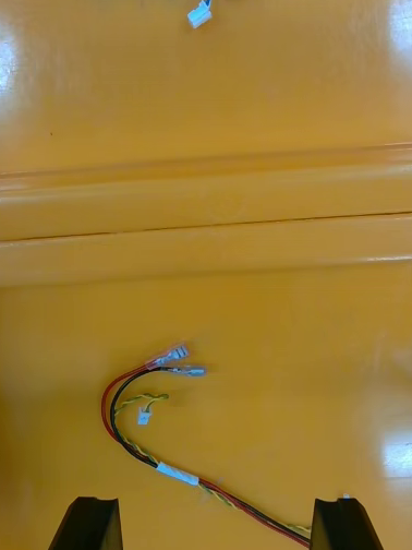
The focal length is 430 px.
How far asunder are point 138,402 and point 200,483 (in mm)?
60

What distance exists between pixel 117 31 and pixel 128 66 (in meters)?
0.013

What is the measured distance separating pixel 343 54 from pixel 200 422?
183 millimetres

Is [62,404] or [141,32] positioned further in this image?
[62,404]

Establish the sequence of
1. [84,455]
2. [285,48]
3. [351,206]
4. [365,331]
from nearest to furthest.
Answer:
[351,206] < [285,48] < [365,331] < [84,455]

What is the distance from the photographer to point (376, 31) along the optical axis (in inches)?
6.87

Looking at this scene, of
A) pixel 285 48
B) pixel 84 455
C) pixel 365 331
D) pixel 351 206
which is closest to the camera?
pixel 351 206

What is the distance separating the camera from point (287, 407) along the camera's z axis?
0.719 feet

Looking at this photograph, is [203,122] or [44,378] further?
[44,378]

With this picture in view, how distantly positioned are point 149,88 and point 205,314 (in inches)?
4.02

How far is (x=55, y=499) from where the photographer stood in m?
0.241

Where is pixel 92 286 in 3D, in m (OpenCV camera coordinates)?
(-0.054, 0.006, 0.207)

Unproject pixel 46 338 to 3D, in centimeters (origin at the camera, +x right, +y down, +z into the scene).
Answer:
(-7.9, 3.2, 21.5)

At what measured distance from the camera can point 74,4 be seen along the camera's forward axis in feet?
0.582

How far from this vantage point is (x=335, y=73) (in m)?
0.179

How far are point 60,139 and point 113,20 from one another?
5.2 cm

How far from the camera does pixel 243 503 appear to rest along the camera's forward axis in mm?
236

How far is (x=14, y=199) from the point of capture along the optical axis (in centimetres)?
13.5

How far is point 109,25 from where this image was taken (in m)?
0.179

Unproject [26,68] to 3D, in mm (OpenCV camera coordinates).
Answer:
(-74, -85, 184)

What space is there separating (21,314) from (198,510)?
14.6 centimetres

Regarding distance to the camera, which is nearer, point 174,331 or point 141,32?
point 141,32

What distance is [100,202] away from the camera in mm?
133
